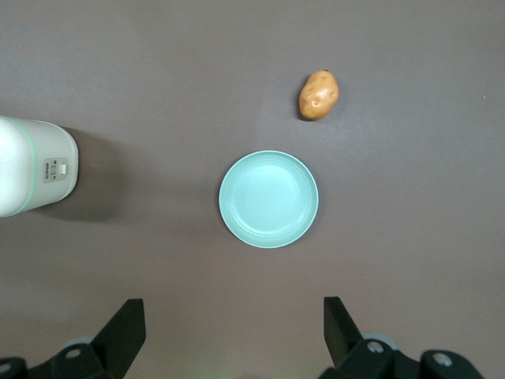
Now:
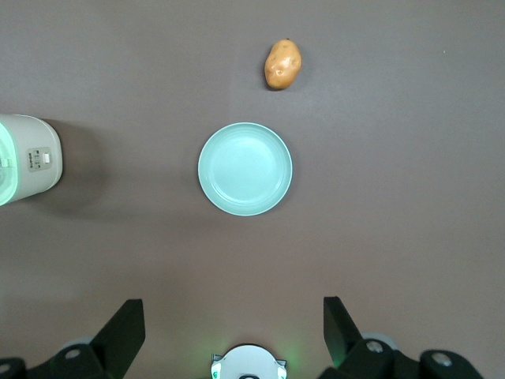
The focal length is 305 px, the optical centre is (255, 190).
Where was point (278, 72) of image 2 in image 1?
[314, 103]
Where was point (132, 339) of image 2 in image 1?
on the gripper
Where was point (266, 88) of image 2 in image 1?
[298, 117]
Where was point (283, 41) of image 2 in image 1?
[322, 72]
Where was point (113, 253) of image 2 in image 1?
[118, 274]
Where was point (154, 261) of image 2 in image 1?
[161, 287]
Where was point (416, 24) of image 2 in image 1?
[457, 67]
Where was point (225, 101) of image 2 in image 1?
[254, 127]
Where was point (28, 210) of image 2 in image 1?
[35, 220]
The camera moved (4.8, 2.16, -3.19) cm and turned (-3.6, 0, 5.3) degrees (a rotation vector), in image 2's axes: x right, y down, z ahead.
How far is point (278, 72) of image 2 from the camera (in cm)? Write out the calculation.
Same point in image 1: (314, 103)
Lens distortion: small
With the camera's turn undone = (314, 103) rotated by (3.6, 0, -5.3) degrees = (306, 77)
Parallax in x = 306 − 278 = 28 px
Pixels from centre = 306 − 255 = 51 px
Depth = (focal length × move right − pixels from centre × move ahead) / parallax = (305 × 4.8 − 51 × (-3.19)) / 28 = (1464 − (-162.69)) / 28 = 1626.69 / 28 = 58.1 cm
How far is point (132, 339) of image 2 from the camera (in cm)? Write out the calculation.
Same point in image 1: it moves with the camera, so can't triangulate
Estimated depth ≈ 12.5 cm
